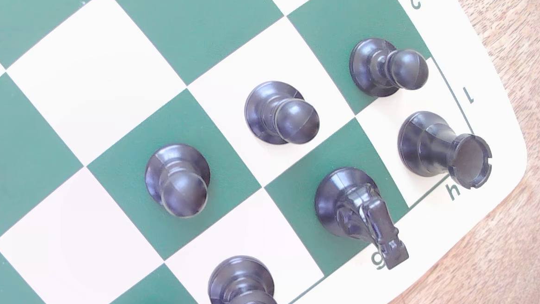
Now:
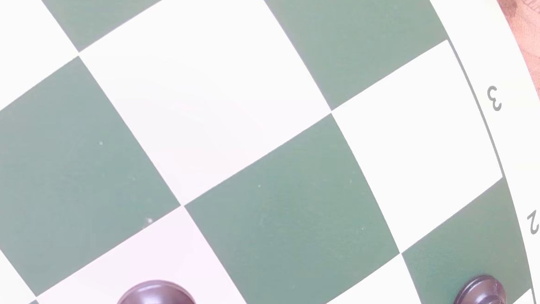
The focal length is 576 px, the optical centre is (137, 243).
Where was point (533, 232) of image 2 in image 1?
[415, 7]
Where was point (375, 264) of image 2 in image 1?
[264, 24]
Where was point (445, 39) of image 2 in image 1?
out of view
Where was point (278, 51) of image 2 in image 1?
out of view
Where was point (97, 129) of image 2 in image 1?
out of view
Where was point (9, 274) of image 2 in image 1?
out of view
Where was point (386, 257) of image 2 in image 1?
[273, 19]
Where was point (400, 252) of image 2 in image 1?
[284, 16]
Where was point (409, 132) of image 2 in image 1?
out of view
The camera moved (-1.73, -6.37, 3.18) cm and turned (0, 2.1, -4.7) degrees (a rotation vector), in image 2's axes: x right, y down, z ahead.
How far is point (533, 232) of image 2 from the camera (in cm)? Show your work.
Same point in image 1: (415, 7)
Lens distortion: too large to triangulate
Depth ≈ 11.5 cm
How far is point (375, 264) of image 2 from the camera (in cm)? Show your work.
Same point in image 1: (264, 24)
Lens distortion: too large to triangulate
Depth ≈ 11.7 cm
